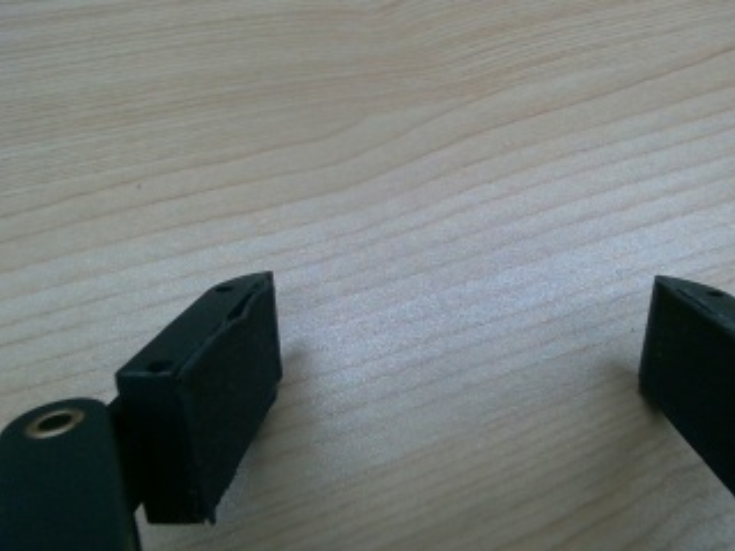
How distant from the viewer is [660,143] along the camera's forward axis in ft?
0.428

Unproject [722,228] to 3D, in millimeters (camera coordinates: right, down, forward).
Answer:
(88, -12, 116)

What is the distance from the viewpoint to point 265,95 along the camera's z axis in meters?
0.148

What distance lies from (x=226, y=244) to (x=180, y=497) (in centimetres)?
7.0

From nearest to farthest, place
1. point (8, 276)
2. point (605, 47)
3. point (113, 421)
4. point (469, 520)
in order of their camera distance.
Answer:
point (113, 421), point (469, 520), point (8, 276), point (605, 47)

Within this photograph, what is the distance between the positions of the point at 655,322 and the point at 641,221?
0.160 feet

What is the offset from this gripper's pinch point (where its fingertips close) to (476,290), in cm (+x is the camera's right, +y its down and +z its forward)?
(0.5, -0.4, 0.1)

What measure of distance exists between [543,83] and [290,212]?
0.084 m

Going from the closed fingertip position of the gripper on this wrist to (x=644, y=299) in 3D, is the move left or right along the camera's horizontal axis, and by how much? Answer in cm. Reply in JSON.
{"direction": "right", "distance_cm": 4.3}

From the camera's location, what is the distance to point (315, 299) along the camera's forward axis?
0.116 m

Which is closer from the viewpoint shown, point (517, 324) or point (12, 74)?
point (517, 324)

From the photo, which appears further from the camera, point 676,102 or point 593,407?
point 676,102

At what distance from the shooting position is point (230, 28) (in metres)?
0.164

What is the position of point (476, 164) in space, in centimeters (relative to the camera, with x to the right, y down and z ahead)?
(2.9, -3.0, 13.1)

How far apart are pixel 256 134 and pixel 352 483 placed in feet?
0.312

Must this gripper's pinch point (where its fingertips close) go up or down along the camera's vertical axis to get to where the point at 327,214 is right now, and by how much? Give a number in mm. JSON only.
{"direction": "up", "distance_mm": 23}

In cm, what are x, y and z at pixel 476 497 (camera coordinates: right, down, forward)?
(2.1, 4.2, 9.3)

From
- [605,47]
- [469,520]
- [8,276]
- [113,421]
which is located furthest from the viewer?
[605,47]

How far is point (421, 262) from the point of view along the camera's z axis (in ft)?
0.387

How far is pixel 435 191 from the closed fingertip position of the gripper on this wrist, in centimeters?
3.3

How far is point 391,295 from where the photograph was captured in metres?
0.115

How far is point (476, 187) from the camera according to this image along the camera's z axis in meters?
0.127

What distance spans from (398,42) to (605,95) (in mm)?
65

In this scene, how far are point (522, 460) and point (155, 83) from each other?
0.144 metres

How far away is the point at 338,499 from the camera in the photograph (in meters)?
0.095

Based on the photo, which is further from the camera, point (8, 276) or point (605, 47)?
point (605, 47)

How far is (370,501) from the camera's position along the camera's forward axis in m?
0.094
